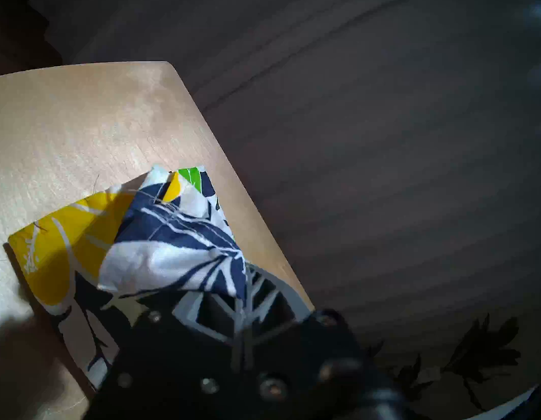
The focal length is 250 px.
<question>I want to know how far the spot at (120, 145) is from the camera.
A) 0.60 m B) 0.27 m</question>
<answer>B</answer>
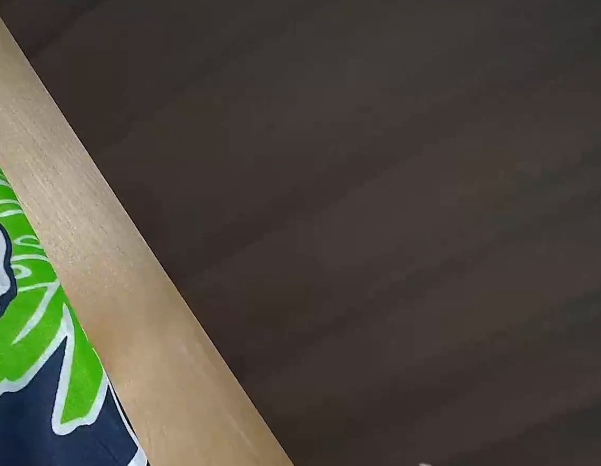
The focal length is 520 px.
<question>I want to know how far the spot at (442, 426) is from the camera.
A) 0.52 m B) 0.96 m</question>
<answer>B</answer>
